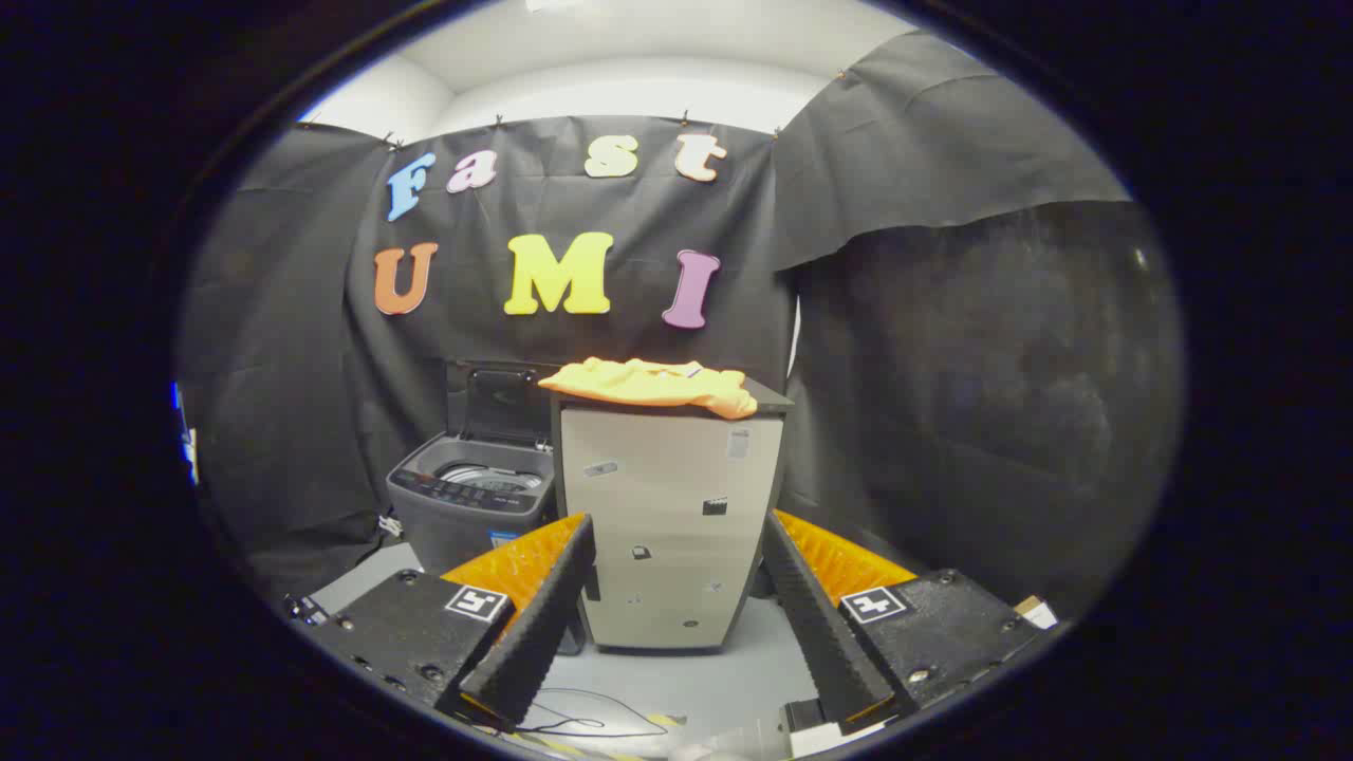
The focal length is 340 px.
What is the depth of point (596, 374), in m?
0.567
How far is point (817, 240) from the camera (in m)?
0.852
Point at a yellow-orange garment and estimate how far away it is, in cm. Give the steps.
Pixel: (646, 384)
Edges: (561, 368), (751, 396)
Apparent size = √((751 - 561)² + (396 - 368)²) = 192 px
Physical size ≈ 33.2 cm
Depth = focal length × physical size / apparent size = 340 × 33.2 / 192 = 58.8 cm
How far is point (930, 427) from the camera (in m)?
0.603
